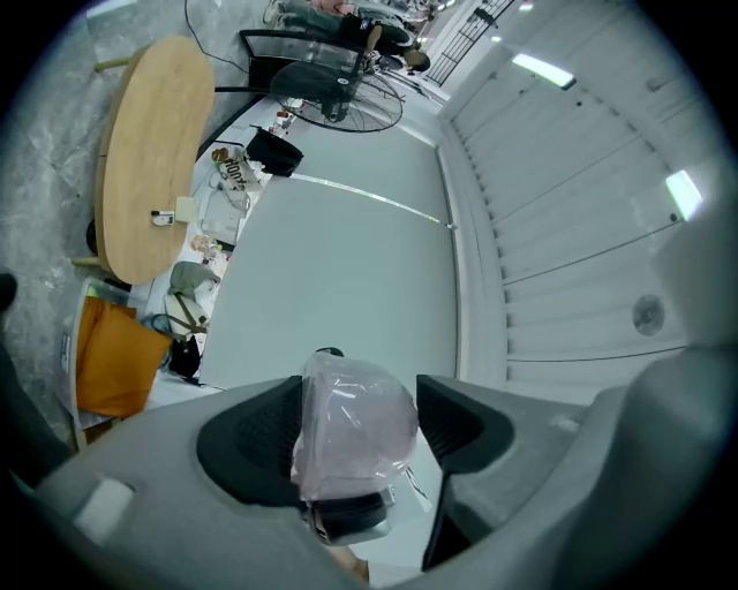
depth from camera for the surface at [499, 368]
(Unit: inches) 50.4 inches
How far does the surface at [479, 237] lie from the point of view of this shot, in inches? 65.1 inches
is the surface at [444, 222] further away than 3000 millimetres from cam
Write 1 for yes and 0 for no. 0
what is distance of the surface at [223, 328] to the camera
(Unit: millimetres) 913 millimetres
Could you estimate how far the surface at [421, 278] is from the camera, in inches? 60.3 inches
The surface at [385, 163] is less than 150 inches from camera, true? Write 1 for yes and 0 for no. 1
